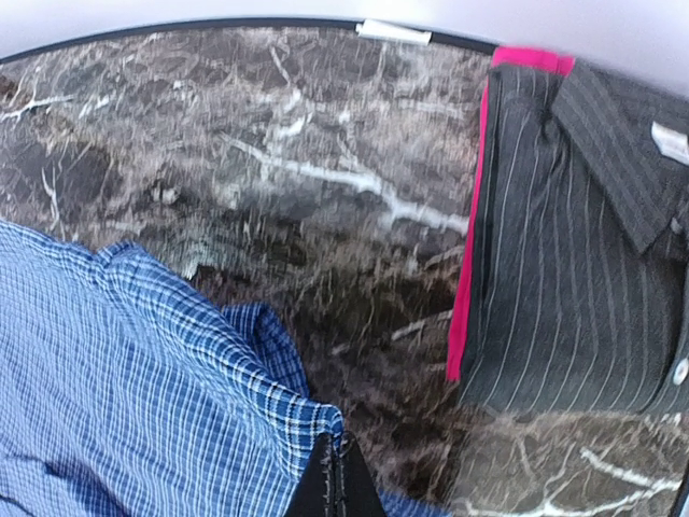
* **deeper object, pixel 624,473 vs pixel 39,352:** Pixel 39,352
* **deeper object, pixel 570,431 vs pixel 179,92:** Pixel 179,92
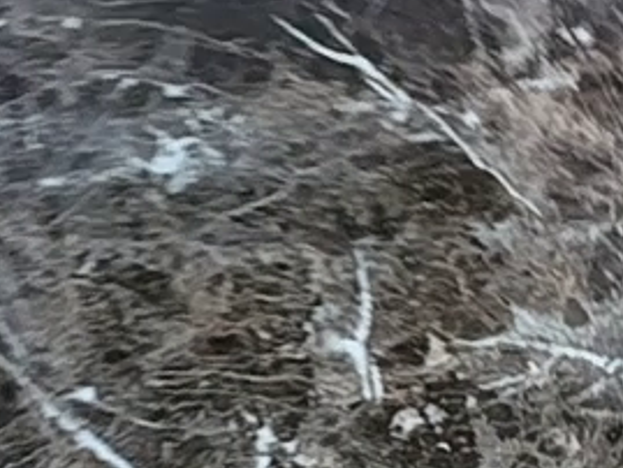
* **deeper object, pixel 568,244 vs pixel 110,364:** Pixel 568,244
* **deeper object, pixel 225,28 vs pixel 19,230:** Pixel 225,28
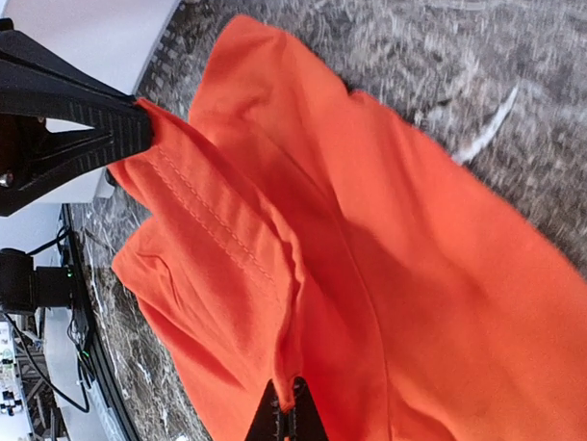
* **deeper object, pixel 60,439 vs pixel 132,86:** Pixel 60,439
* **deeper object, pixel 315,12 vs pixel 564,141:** Pixel 315,12
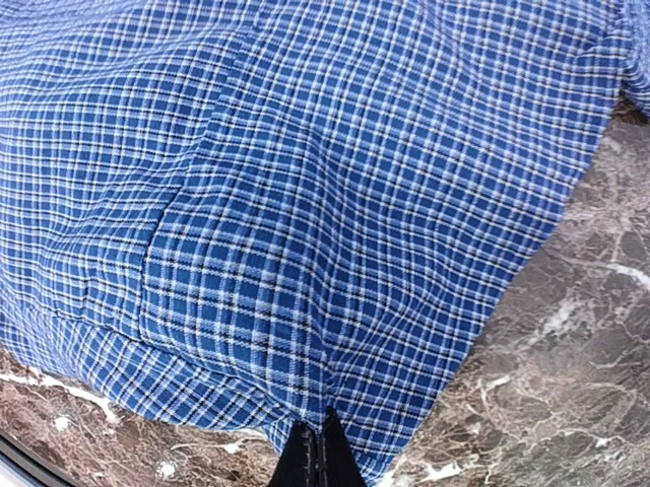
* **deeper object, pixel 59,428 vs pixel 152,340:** Pixel 59,428
